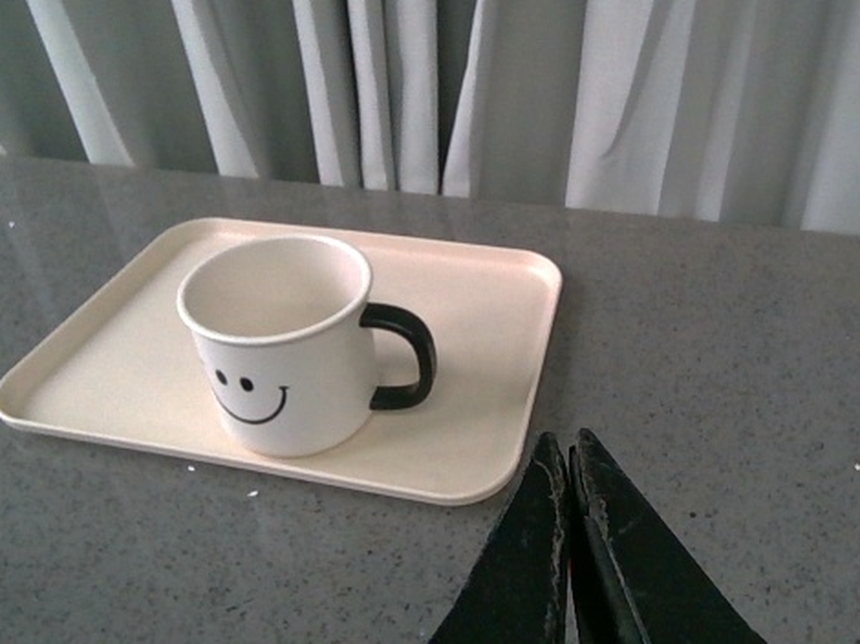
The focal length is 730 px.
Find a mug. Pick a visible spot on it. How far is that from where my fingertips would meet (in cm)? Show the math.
Where the fingertips would meet: pixel (564, 452), depth ≈ 10.0 cm
Mug: pixel (280, 315), depth ≈ 42.0 cm
Forward = object depth − fingertip depth = 42.0 − 10.0 = 32.0 cm
Right of the fingertips ≈ -13.8 cm
Down from the fingertips ≈ -0.7 cm
Straight-line distance = √(forward² + right² + down²) = √(32.0² + (-13.8)² + (-0.7)²) = 34.9 cm
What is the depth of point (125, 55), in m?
0.64
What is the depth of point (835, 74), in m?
0.51
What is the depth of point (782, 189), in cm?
58.4
